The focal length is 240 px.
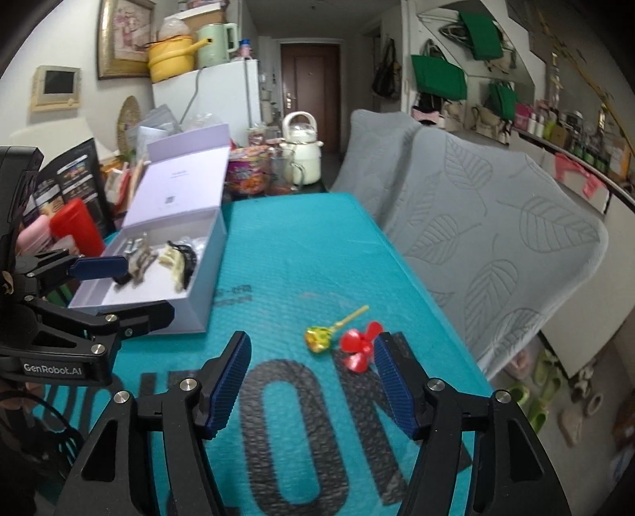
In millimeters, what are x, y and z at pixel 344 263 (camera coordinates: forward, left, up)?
(357, -47, 11)

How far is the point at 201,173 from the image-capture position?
0.446 m

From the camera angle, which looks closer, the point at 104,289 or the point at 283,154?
the point at 104,289

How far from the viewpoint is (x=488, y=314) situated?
304 millimetres

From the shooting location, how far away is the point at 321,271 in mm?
346

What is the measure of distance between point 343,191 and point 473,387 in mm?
841

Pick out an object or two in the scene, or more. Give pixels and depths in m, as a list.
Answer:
- teal mat (302,254): 0.377 m

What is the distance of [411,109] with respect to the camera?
1.470 m

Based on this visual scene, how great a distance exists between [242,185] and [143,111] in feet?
2.830

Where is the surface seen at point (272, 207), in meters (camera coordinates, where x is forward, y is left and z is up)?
(0.486, 0.081, 0.130)

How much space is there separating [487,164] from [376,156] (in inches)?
17.94

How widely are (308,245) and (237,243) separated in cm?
12.5

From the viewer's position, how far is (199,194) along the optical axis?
1.354 ft

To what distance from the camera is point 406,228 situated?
490mm

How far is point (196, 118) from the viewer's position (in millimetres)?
658

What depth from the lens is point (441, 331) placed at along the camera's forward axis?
0.825 ft

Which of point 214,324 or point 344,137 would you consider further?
point 344,137

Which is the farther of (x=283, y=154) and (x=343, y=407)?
(x=283, y=154)
